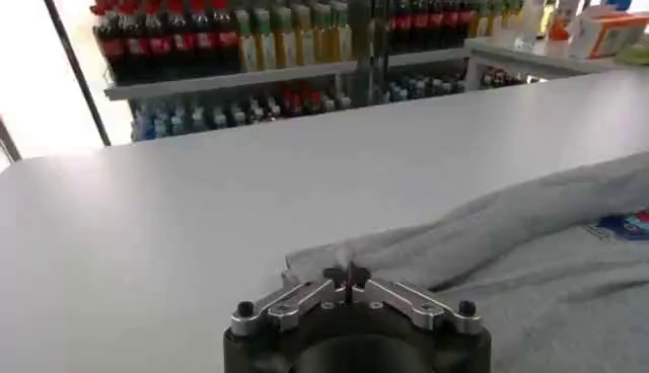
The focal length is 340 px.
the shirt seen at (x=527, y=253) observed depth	10.6 inches
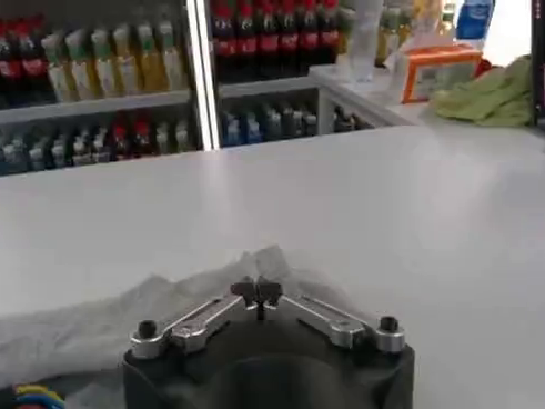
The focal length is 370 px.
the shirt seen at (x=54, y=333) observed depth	10.1 inches
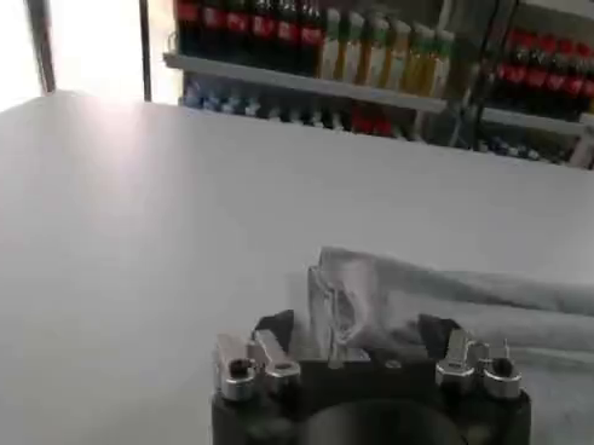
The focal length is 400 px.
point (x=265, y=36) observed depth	47.2 inches
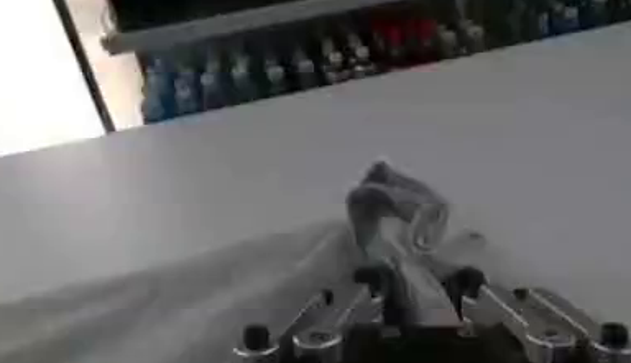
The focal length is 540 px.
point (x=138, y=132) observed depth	20.4 inches
